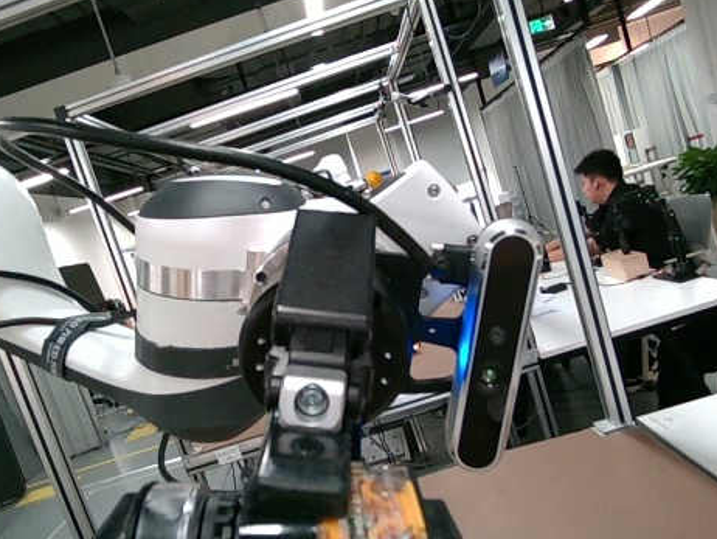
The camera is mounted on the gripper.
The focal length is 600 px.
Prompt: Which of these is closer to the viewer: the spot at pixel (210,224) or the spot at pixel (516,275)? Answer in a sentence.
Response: I'd say the spot at pixel (516,275).

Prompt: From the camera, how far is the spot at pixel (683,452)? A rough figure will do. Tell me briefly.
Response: Roughly 107 cm.

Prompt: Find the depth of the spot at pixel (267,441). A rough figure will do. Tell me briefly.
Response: Around 14 cm.

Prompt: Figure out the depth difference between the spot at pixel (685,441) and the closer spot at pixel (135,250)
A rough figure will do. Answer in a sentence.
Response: Depth difference is 78 cm.

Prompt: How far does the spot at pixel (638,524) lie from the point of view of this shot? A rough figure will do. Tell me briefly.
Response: 91 cm from the camera.

